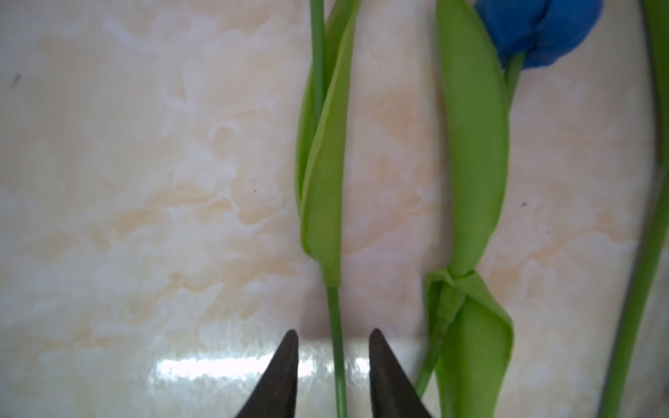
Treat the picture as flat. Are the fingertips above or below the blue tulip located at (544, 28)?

below

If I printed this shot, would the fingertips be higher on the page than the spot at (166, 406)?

yes

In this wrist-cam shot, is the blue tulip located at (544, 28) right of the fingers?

yes

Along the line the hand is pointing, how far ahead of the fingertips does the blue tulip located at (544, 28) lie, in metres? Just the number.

0.024

